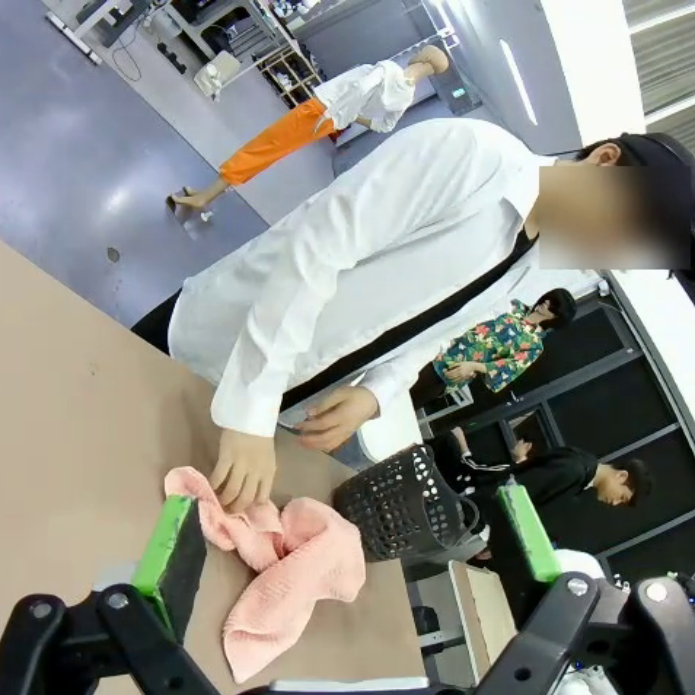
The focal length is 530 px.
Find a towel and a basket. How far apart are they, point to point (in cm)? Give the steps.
Towel: pixel (303, 552), depth ~ 78.1 cm
Basket: pixel (407, 513), depth ~ 99.5 cm
Difference in the image plane ~ 18.3 cm
Depth difference = 99.5 - 78.1 = 21.4 cm
Total distance = sqrt(difference in the image plane**2 + depth difference**2) = sqrt(18.3**2 + 21.4**2) = 28.2 cm
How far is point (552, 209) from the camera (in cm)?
78.8
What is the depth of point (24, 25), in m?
1.986
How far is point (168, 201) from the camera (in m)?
2.763
